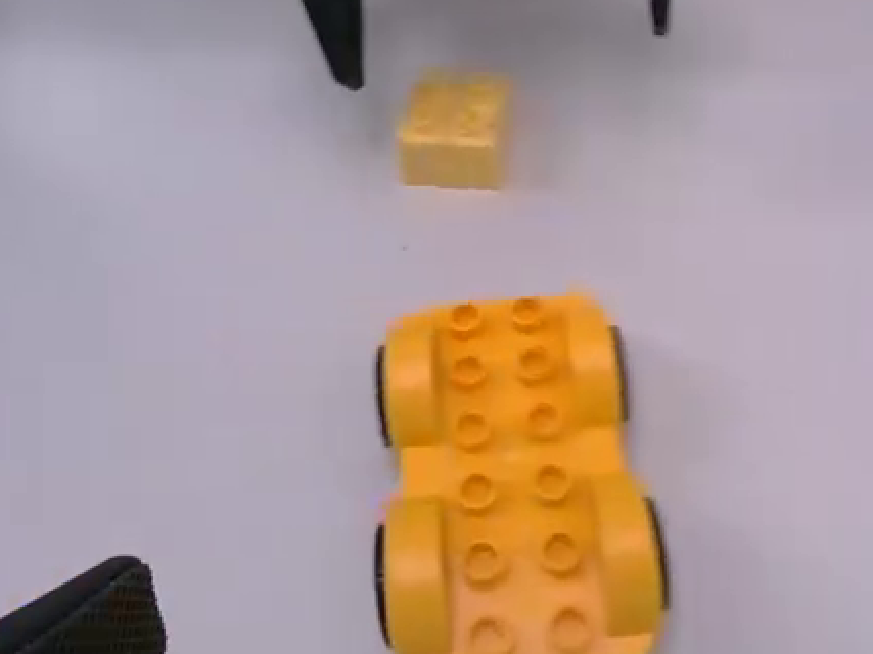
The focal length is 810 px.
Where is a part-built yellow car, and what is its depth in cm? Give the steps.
Position in the image: (518, 542)
Opposite edges: (390, 506), (634, 480)
Size in the image = √((634 − 390)² + (506 − 480)²) = 245 px
Actual size ≈ 5.4 cm
Depth = focal length × actual size / size in the image = 810 × 5.4 / 245 = 17.9 cm
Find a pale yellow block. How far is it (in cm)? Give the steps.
Position in the image: (454, 123)
Opposite edges: (399, 127), (508, 132)
Size in the image = √((508 − 399)² + (132 − 127)²) = 109 px
Actual size ≈ 3.5 cm
Depth = focal length × actual size / size in the image = 810 × 3.5 / 109 = 26.0 cm
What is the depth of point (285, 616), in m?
0.186
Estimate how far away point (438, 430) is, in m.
0.190
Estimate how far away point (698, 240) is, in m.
0.255
